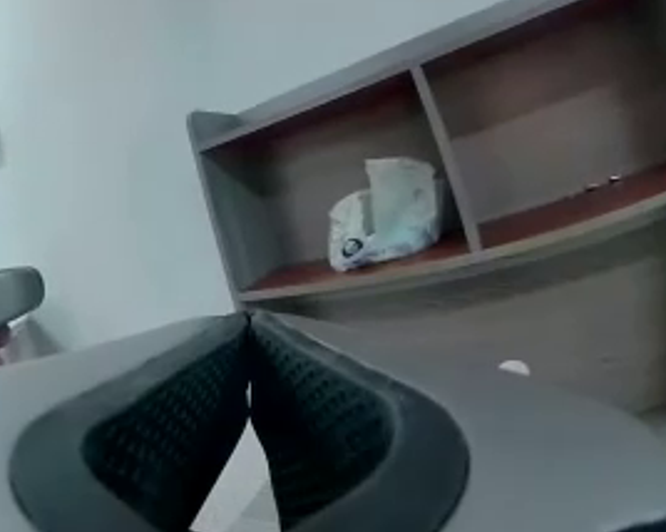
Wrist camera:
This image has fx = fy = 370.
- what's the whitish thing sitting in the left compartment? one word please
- bag
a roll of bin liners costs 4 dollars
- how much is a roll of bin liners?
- 4 dollars
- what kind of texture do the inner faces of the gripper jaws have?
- a bumpy, grid-like texture
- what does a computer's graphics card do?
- it handles the work of drawing images and video for the screen.
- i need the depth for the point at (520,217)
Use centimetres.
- 46.9 centimetres
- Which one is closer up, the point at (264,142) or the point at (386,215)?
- the point at (386,215)
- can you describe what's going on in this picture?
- the camera looks past a dark gripper toward a tilted shelving unit against a pale wall. a crumpled whitish plastic bag sits in one compartment, and the one next to it is mostly empty. the gripper's jaws have a textured inner surface and meet near the middle.
